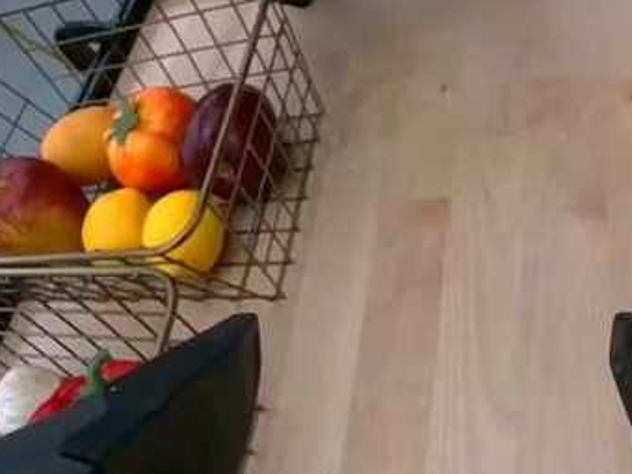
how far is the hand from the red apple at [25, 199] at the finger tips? around 402 millimetres
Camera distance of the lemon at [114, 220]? around 415 millimetres
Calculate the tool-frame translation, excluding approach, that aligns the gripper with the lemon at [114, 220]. left by 196 millimetres and down by 70 millimetres
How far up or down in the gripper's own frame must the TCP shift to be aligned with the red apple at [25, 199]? down by 57 millimetres
